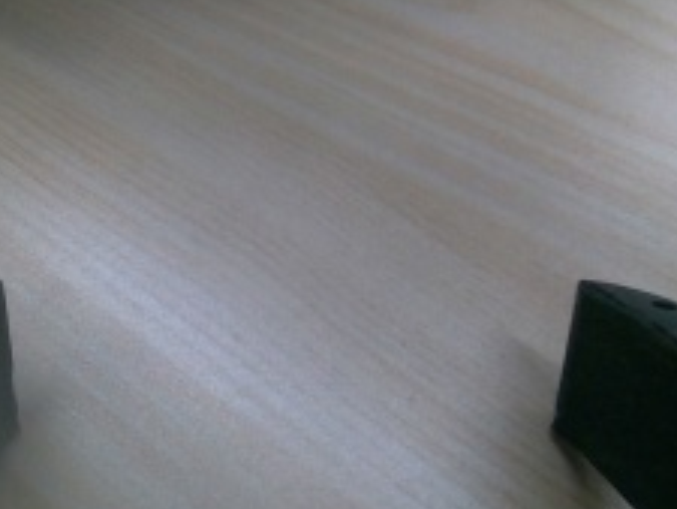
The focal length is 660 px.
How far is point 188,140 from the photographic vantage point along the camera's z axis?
4.90 inches

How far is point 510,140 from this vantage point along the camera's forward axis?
0.442 feet

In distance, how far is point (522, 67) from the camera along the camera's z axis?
0.477 ft

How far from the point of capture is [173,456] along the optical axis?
0.310ft

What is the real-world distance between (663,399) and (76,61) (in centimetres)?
11.8

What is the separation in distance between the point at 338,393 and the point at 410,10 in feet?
0.296

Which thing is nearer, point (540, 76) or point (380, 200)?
point (380, 200)

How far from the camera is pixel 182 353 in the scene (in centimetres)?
10.3

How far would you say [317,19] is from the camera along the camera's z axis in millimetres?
146

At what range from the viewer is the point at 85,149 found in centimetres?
12.0

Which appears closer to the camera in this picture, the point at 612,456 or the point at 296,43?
the point at 612,456

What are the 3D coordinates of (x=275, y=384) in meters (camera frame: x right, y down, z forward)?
(-0.010, 0.020, 0.103)

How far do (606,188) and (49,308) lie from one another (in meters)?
0.103

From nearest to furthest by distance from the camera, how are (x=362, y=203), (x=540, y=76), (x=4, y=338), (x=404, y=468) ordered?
(x=4, y=338)
(x=404, y=468)
(x=362, y=203)
(x=540, y=76)

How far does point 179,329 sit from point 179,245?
0.053 feet

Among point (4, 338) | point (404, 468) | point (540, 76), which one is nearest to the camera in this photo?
point (4, 338)

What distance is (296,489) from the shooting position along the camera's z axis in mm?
95

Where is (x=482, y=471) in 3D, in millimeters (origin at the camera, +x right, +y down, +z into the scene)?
(21, 32, 101)

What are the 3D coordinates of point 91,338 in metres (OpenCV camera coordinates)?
(-0.040, 0.014, 0.102)

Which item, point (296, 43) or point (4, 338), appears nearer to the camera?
point (4, 338)

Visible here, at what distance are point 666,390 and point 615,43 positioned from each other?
99mm

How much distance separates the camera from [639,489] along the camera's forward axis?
82 mm

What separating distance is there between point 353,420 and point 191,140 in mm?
61
